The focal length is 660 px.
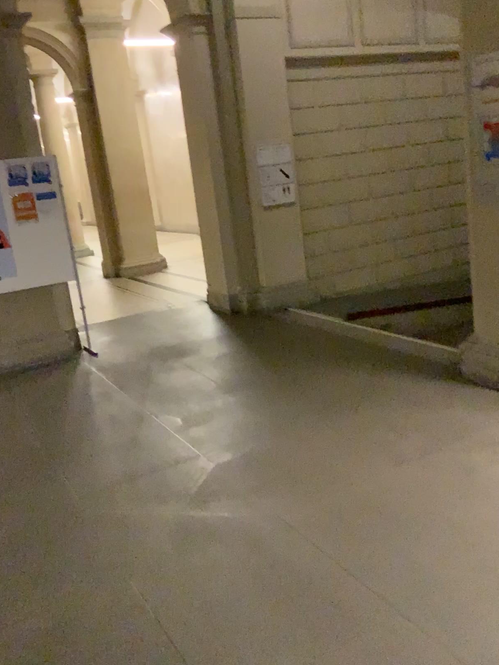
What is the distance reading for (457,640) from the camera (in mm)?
2207

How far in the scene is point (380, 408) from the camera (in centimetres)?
424

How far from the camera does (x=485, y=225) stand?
4191 millimetres

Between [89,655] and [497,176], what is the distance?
133 inches

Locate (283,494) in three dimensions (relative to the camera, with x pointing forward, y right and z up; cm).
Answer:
(331, 17, -81)

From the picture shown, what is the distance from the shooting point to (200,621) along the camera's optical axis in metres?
2.46

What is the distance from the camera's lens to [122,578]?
280cm

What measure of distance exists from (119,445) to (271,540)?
5.14ft

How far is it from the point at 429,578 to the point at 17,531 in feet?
6.51

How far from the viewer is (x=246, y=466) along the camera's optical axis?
3669 millimetres

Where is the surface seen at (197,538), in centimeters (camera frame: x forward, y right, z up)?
(303, -24, -93)

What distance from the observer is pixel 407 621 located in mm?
2318

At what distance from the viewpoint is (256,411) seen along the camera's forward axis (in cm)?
445

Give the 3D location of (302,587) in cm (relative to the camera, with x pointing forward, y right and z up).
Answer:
(258, 21, -98)

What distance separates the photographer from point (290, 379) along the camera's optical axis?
16.2ft

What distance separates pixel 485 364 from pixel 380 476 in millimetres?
1485
